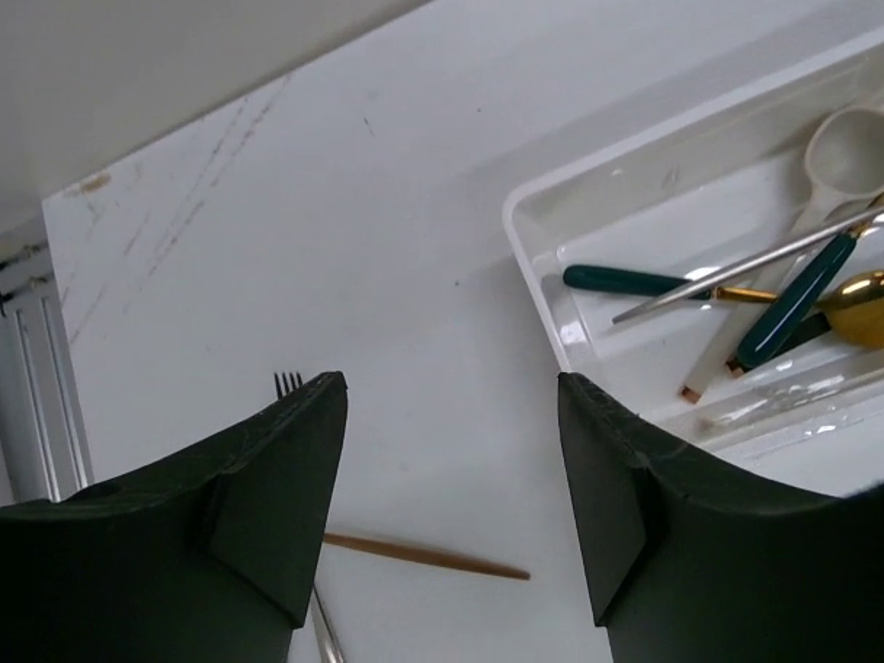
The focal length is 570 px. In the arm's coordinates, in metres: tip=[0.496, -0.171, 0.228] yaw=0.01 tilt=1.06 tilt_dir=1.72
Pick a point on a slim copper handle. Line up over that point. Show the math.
Slim copper handle: pixel (423, 554)
Where the gripper would land: (545, 398)
Offset right in the picture ≈ -0.079 m
Offset up in the picture ≈ -0.096 m
Picture right, in the arm's axes = (cos(yaw), sin(yaw)) = (cos(0.01), sin(0.01)) = (1.000, 0.010)
Picture up, in the arm's axes = (-sin(yaw), cos(yaw)) = (-0.010, 1.000)
Move = offset right · picture right + offset up · picture up = -0.079 · (1.000, 0.010) + (-0.096) · (-0.010, 1.000) = (-0.078, -0.097) m
Goal = tip + move = (0.496, -0.171) + (-0.078, -0.097) = (0.418, -0.268) m
Length of the move = √((-0.078)² + (-0.097)²) = 0.124 m
Lined up to begin with (within 0.02 m)? 0.124 ≥ 0.02, so no
